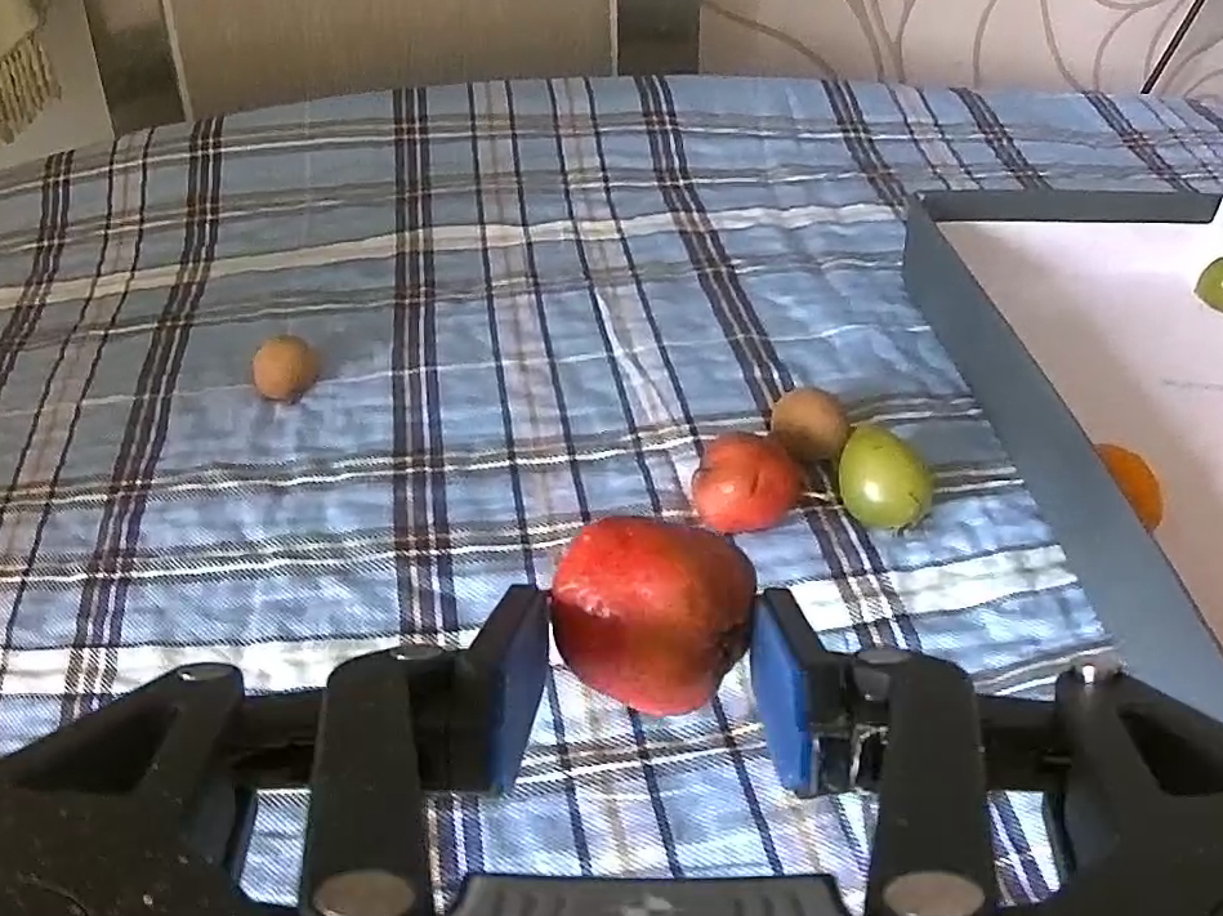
Suppose the image is cut down the middle and the two halves trade places. Would the part of the blue plaid cloth at x=139, y=479 then sit in the right-hand half? Answer: yes
To move the blue plaid cloth at x=139, y=479 toward the frame edge it is already nearest, should the wrist yaw left or right? Answer: right
If I drag the red fruit at x=742, y=479 straight away from the lone brown fruit at x=284, y=367, which way does it move in the image, left or right? Answer: right
Which way should I push the red apple to get it farther from the green fruit at x=882, y=473: right or left, from the camera's view? Answer: left
From the camera, which is not to the right of the other, the red apple or the green fruit at x=882, y=473? Answer: the red apple
